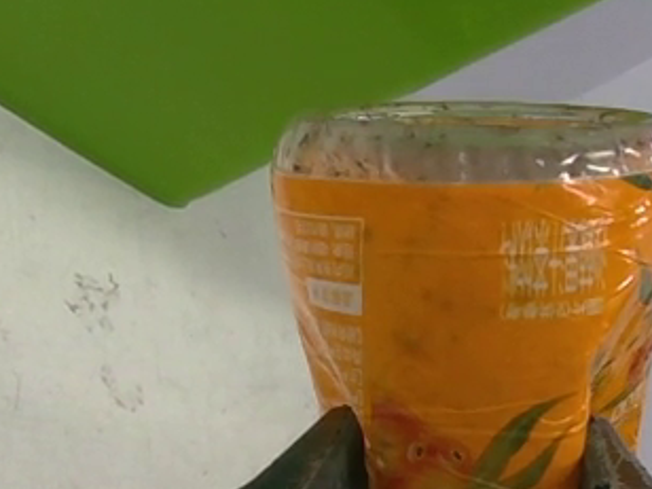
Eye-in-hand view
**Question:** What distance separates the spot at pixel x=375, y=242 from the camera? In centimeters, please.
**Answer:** I'd say 11.7 cm.

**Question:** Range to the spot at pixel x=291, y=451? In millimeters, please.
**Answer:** I'd estimate 122 mm.

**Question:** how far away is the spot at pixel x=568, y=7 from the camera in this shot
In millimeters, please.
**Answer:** Somewhere near 428 mm.

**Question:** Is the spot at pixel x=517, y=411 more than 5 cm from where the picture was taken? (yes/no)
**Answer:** Yes

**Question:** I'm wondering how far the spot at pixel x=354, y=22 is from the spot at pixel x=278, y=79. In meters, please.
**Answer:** approx 0.049 m

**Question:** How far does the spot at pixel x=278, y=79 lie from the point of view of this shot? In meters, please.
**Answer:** Estimated at 0.458 m.

